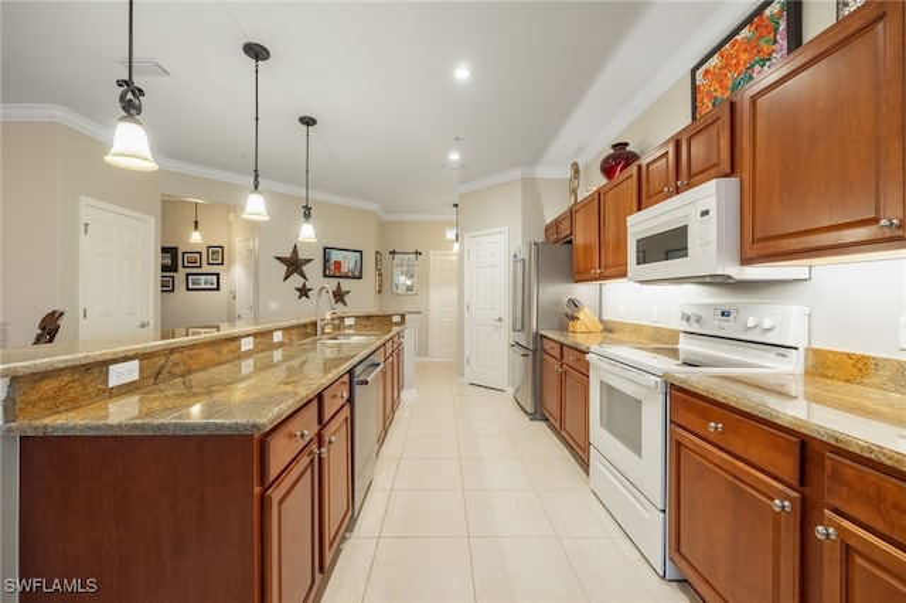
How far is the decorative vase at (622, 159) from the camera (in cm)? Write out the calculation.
Opposite edges: (603, 177), (636, 152)
Actual size ≈ 33.0 cm
Apparent size = sqrt((636 - 603)^2 + (177 - 152)^2) = 41 px
Focal length ≈ 370 px
Distance = focal length * actual size / apparent size = 370 * 33.0 / 41 = 297.8 cm
